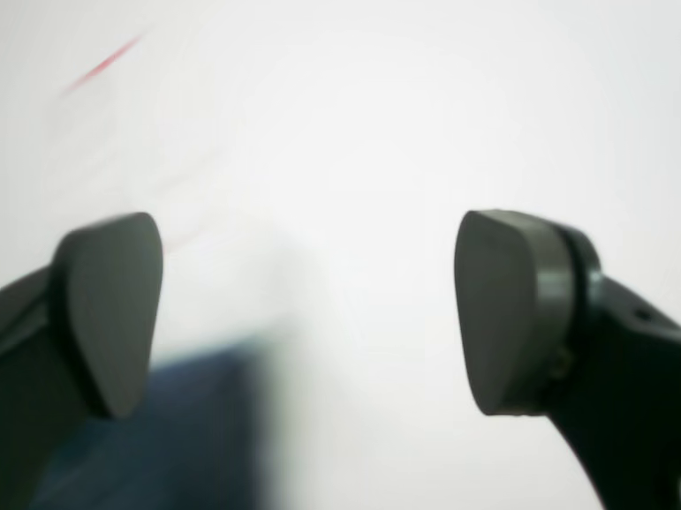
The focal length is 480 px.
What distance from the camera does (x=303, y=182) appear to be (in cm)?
26.0

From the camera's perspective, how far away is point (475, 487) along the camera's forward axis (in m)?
0.192

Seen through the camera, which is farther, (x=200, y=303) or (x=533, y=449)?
(x=200, y=303)

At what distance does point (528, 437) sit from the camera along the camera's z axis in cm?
18.9

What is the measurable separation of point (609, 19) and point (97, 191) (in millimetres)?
316

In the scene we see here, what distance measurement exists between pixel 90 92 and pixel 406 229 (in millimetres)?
281

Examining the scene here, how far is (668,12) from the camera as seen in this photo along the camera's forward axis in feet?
0.658

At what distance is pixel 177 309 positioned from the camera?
11.01 inches

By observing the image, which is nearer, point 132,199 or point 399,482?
point 399,482

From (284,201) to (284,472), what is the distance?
13.9cm

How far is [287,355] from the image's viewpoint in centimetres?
24.3

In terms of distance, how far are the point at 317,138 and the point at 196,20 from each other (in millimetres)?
140

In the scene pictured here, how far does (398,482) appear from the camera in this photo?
205mm

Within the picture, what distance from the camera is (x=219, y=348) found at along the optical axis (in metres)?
0.262

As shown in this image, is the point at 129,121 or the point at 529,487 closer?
the point at 529,487

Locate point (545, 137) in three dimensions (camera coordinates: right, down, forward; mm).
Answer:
(88, -51, 212)

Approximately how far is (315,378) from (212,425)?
6.8cm

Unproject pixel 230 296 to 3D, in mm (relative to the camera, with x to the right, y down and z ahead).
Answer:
(-62, 23, 266)

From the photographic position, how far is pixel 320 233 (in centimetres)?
25.0

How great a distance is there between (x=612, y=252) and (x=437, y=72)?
0.381ft

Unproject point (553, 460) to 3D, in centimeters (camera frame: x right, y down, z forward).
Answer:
(8.1, 7.9, 18.4)
